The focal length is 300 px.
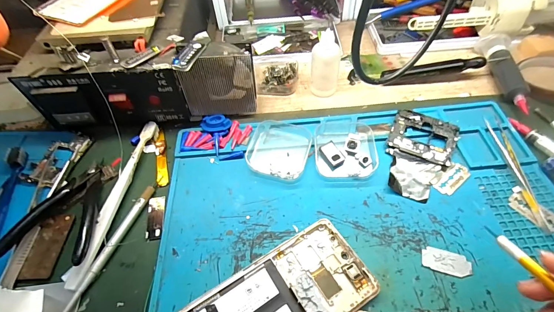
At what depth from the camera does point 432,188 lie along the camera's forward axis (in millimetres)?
294

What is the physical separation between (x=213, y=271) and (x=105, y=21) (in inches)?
10.78

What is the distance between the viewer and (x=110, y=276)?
0.853 feet

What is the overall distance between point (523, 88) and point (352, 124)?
0.200 metres

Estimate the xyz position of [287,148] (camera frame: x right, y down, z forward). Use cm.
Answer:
(1.2, -0.8, 32.6)

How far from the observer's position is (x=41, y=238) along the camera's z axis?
280 mm

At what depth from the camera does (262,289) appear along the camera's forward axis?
238mm

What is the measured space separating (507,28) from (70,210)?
0.563m

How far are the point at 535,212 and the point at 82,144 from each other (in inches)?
18.53

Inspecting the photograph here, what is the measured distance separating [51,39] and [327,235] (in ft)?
1.113

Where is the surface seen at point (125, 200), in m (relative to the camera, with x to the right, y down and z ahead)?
(-0.155, 0.045, 0.304)

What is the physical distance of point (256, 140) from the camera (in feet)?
1.095

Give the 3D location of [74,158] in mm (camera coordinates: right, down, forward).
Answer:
(-225, 3, 329)

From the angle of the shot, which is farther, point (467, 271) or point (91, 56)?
point (91, 56)

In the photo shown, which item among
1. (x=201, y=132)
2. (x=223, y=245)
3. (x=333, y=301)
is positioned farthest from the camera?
(x=201, y=132)

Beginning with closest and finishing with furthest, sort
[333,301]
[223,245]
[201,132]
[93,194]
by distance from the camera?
[333,301] < [223,245] < [93,194] < [201,132]

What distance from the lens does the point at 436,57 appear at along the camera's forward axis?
42.2cm

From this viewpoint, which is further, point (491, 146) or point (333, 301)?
point (491, 146)

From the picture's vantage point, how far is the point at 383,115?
1.148 feet

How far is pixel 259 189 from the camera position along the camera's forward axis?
302 mm

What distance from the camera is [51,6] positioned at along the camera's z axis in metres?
0.328

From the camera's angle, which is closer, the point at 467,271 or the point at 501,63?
the point at 467,271

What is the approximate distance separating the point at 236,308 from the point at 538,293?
21.6 cm
